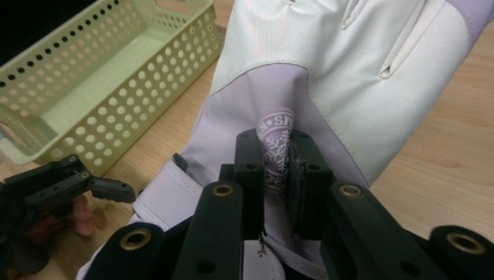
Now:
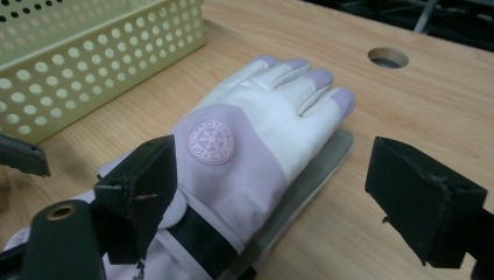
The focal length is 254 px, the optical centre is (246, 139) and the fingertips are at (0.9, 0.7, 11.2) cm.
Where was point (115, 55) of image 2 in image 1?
[153, 85]
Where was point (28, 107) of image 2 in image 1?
[98, 144]
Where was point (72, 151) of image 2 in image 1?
[136, 172]
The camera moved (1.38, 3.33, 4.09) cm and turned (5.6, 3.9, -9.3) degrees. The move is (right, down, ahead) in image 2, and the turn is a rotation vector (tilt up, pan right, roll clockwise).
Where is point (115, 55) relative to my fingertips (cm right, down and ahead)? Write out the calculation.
Match in image 1: (153, 85)
Lens distortion: small
Without the rotation = (153, 85) rotated by (-5.6, -3.9, 9.3) degrees = (143, 94)
Shift in y = 94 − 55 = 39 px
Pixels from centre = 94 − 139 = -45 px
Depth = (focal length × move down − pixels from centre × move ahead) ÷ shift = (254 × 3.33 − (-45) × 4.09) ÷ 39 = (845.82 − (-184.05)) ÷ 39 = 1029.87 ÷ 39 = 26.4 cm
Right of the camera = (x − centre x) × depth ÷ focal length = (115 − 246) × 26.4 ÷ 254 = -13.6 cm
Down from the camera = (y − centre y) × depth ÷ focal length = (55 − 139) × 26.4 ÷ 254 = -8.7 cm
From the fingertips = (right, down, depth) − fingertips = (-13.6, -8.7, 26.4) − (0.9, 0.7, 11.2) = (-14.5, -9.4, 15.2) cm
Would closing now pinch that exact spot? no
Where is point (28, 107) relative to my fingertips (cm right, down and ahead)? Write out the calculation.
Match in image 1: (98, 144)
Lens distortion: small
Without the rotation = (98, 144) rotated by (-5.6, -3.9, 9.3) degrees = (73, 143)
Shift in x = 73 − 28 = 45 px
Pixels from centre = 73 − 246 = -173 px
Depth = (focal length × move right − pixels from centre × move ahead) ÷ shift = (254 × 1.38 − (-173) × 4.09) ÷ 45 = (350.52 − (-707.57)) ÷ 45 = 1058.09 ÷ 45 = 23.5 cm
Right of the camera ≈ -20.4 cm
Down from the camera ≈ -3.0 cm
From the fingertips = (right, down, depth) − fingertips = (-20.4, -3.0, 23.5) − (0.9, 0.7, 11.2) = (-21.3, -3.7, 12.3) cm
Would closing now pinch that exact spot? no
